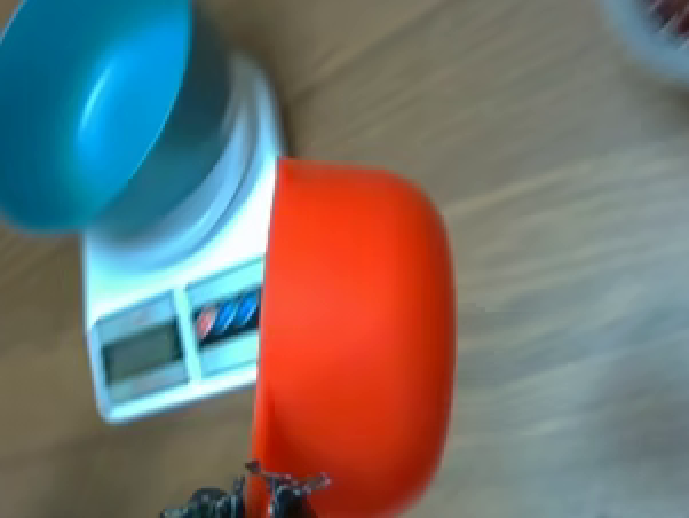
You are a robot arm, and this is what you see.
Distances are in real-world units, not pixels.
Measure how far the spot at pixel [8, 145] and the spot at pixel [559, 79] are from each other. Answer: Roughly 0.309 m.
Measure how far the spot at pixel [351, 244] and the spot at pixel [513, 175] are from each other. Answer: Roughly 0.270 m.
Measure how far the spot at pixel [410, 138] and the spot at pixel [394, 420] are from each other. Answer: Roughly 0.305 m.
Who's closer to the camera, the spot at pixel [351, 244] or the spot at pixel [628, 452]? Answer: The spot at pixel [351, 244].
Tell me the distance from the viewpoint to the spot at pixel [410, 138]. Answer: Roughly 0.394 m.
